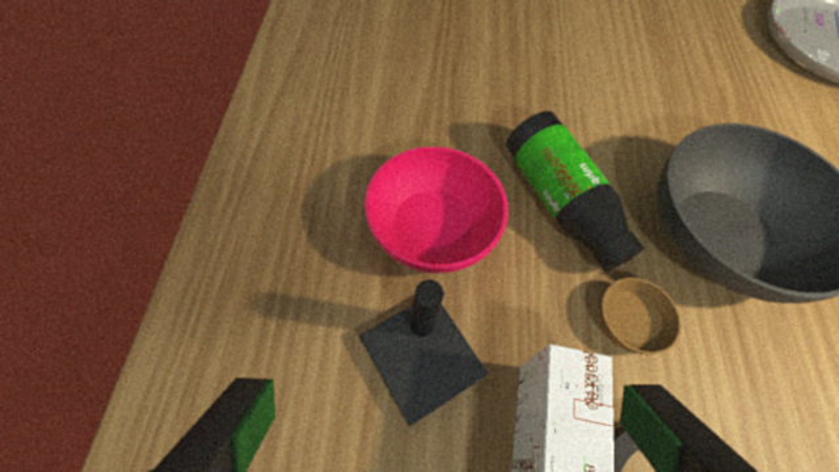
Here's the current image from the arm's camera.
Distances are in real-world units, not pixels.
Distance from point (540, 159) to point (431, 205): 8.6 cm
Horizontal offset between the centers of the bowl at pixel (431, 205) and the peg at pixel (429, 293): 7.9 cm
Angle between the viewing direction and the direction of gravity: 28 degrees
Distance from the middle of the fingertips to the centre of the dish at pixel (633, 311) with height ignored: 16.1 cm
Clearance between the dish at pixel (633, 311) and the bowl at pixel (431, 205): 7.8 cm
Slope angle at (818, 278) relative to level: 54 degrees
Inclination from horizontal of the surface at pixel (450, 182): 45 degrees
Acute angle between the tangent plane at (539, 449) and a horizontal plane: 88 degrees
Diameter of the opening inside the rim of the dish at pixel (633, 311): 4.9 cm
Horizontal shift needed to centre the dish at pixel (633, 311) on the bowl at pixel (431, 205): 15.1 cm
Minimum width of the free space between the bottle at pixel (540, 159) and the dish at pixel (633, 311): 1.0 cm
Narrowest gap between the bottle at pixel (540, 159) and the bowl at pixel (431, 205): 3.0 cm
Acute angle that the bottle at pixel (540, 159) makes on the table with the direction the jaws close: 64 degrees
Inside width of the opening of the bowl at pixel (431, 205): 9.2 cm
